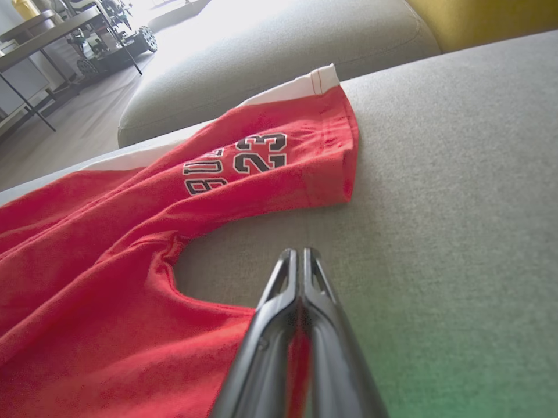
How far back from the lens is the spot at (552, 390)? Roughly is fine. Spell it out.
Eight centimetres.
How far is the spot at (435, 223) from the spot at (120, 63)? Roughly is fine. Spell it out.
Two hundred sixty-four centimetres.
What's the z-distance of the spot at (120, 63) from the camera? Roughly is fine. Spell it out.
Two hundred eighteen centimetres.
Please estimate how far the spot at (129, 47) lies from the spot at (181, 50). Roughly is fine. Spell it out.
One hundred ninety-five centimetres.
Could you estimate how far the spot at (435, 223) is from the camera? Roughly is fine. Spell it out.
Thirteen centimetres.
Can you tell how far the spot at (21, 361) is from the camera? Roughly is fine. Spell it out.
Thirteen centimetres.
